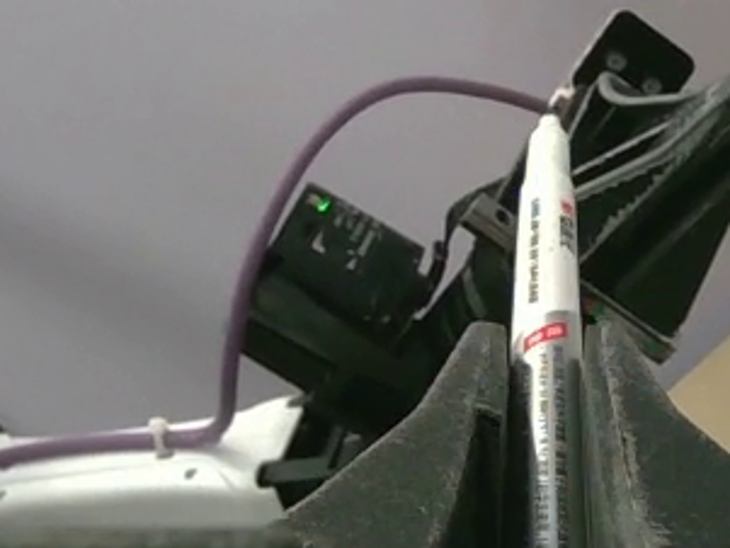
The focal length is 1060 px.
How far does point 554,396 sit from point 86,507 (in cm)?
39.5

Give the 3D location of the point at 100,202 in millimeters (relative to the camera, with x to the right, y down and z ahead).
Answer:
(-173, -49, 752)

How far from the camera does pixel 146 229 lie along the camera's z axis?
75.7cm

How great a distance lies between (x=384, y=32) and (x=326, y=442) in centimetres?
36.1

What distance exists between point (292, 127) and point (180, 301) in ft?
0.48

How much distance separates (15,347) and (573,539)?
756mm

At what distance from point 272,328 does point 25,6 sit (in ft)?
1.31

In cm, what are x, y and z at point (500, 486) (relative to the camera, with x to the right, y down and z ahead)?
(1.2, 1.8, 8.8)

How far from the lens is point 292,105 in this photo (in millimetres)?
727

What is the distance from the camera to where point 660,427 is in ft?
0.33

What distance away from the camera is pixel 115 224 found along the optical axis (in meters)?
0.76

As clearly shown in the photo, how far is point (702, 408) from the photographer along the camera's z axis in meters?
0.71

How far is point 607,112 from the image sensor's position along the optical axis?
36.5 cm

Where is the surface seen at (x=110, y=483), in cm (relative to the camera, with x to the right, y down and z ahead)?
(-10.5, 8.9, 47.8)

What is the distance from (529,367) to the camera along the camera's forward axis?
12.4 centimetres

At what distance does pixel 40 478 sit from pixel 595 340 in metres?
0.41

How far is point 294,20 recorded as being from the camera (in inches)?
27.93

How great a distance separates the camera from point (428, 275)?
40.3 cm
